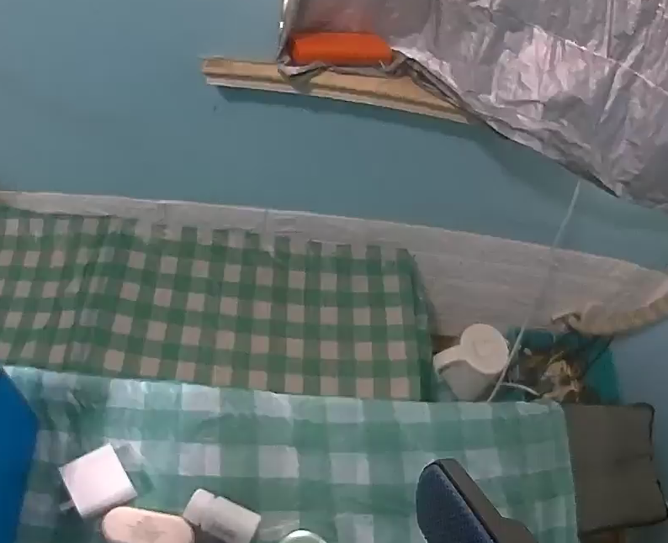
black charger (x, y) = black charger not visible
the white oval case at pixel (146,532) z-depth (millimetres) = 345
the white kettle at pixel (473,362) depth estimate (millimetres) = 1079
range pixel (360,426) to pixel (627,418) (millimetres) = 918
